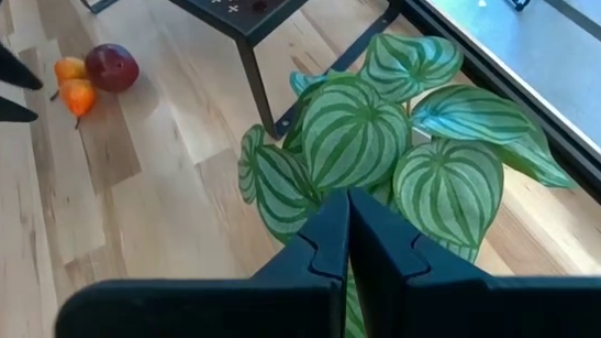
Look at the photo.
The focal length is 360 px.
Looking at the picture, what's the actual width of the orange fruit seen at (x=77, y=91)?

1.4 in

Between the orange fruit seen at (x=77, y=91) and the green leafy plant, what's closest to the camera?

the green leafy plant

